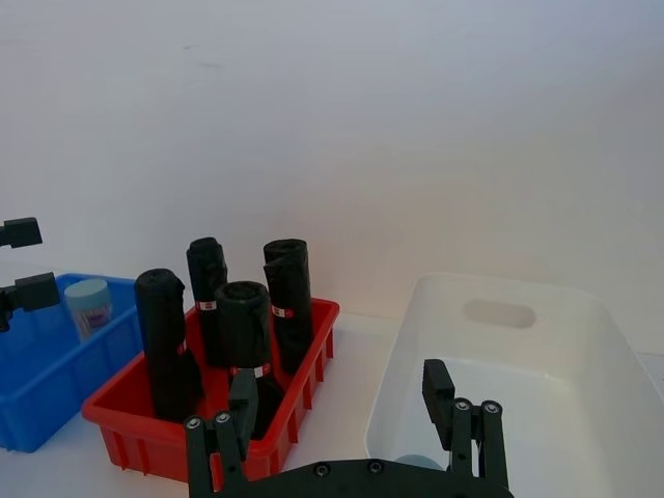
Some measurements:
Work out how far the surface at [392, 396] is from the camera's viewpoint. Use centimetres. 35.5
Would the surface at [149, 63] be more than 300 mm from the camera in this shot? yes
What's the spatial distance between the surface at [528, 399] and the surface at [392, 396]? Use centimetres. 18.2
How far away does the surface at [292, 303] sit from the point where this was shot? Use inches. 17.6
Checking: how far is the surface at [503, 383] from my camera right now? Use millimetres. 462
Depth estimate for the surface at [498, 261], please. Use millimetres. 532
